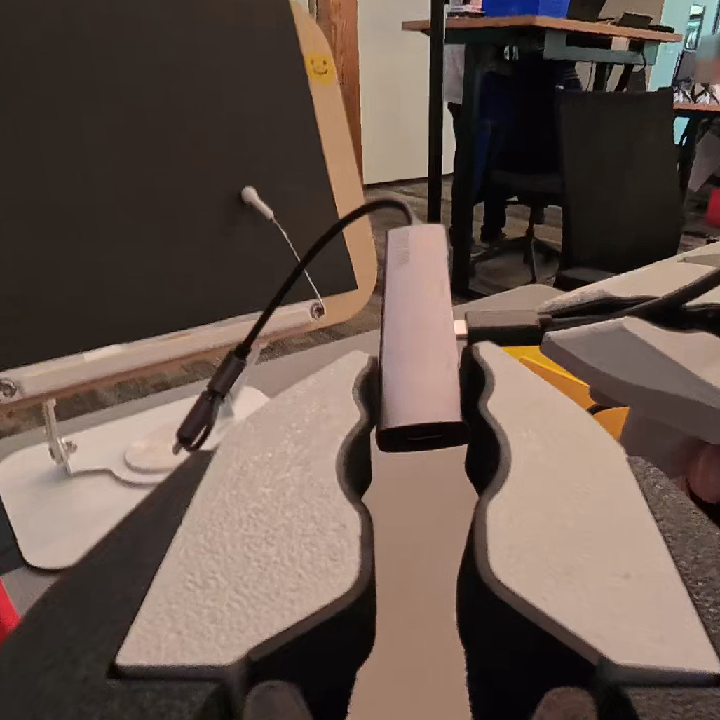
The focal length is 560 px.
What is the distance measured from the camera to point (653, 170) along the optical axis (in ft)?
4.82

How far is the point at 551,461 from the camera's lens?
89mm

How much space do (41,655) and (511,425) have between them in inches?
2.88

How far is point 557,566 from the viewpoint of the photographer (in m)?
0.07

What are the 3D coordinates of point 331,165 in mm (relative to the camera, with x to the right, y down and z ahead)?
(-16, -146, 444)

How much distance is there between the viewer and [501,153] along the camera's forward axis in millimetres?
3052

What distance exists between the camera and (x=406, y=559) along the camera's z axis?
37.8cm

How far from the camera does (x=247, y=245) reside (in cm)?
40.3

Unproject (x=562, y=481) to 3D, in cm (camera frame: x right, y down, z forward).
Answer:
(3.2, 1.9, 8.4)

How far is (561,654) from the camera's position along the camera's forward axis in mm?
60

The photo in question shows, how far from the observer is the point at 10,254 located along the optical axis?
334 millimetres

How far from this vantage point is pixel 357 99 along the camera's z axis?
9.959 feet

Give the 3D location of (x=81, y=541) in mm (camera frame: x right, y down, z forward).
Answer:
(-185, 126, 407)
